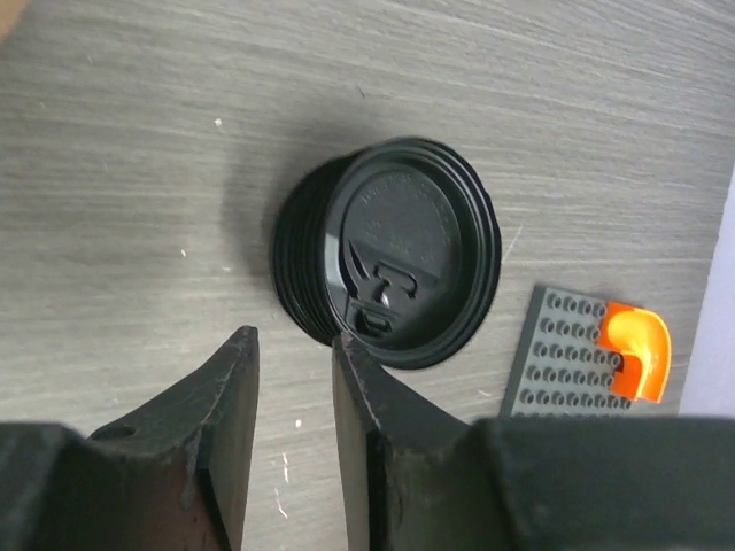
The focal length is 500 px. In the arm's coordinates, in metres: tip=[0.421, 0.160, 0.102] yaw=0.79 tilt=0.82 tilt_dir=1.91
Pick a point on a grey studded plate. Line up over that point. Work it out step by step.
Grey studded plate: at (570, 362)
Going straight down, the gripper lands at: (216, 295)
Offset right in the image ≈ 0.241 m
Offset up in the image ≈ -0.064 m
Image right, in the arm's axes = (cos(yaw), sin(yaw)) = (cos(0.79), sin(0.79)) = (0.704, 0.710)
Image up, in the arm's axes = (-sin(yaw), cos(yaw)) = (-0.710, 0.704)
Move = offset right × image right + offset up × image up = 0.241 × (0.704, 0.710) + (-0.064) × (-0.710, 0.704) = (0.215, 0.126) m
Target = tip + move = (0.421, 0.160) + (0.215, 0.126) = (0.636, 0.286) m
Length of the move = √(0.215² + 0.126²) = 0.249 m
Lined up to begin with (within 0.02 m)? 0.249 ≥ 0.02, so no
